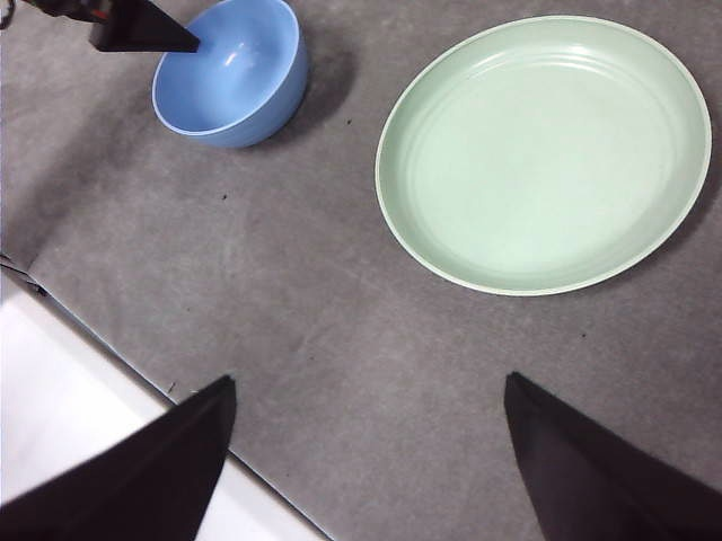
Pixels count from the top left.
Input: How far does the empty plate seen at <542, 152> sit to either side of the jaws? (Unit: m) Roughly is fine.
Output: Right: 0.12 m.
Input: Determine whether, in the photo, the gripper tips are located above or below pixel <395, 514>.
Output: Above.
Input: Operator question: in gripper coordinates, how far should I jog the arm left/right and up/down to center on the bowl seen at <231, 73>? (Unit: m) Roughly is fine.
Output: Left: 0.13 m, up: 0.07 m.
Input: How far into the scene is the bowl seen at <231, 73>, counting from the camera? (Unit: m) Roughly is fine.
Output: 0.47 m.
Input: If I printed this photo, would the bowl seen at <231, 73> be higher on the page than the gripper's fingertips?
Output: Yes.
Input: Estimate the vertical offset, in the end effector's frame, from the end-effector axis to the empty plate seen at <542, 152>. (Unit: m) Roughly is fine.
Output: Up: 0.02 m.
